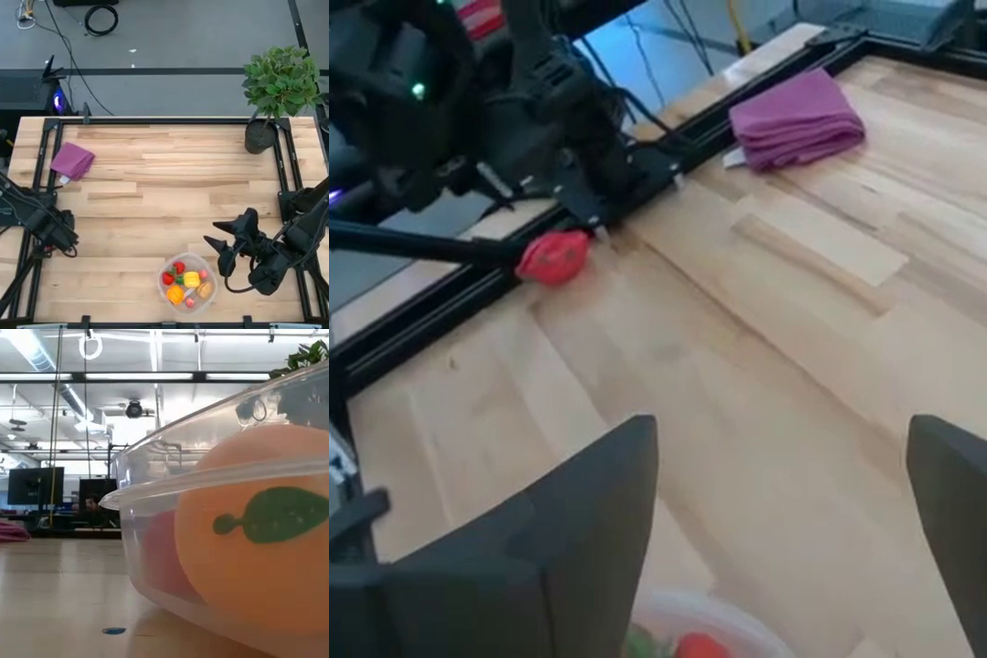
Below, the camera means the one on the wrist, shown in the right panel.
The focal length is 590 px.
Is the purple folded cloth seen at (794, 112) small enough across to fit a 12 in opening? Yes
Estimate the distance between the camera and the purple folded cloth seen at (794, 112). Roughly 25.3 in
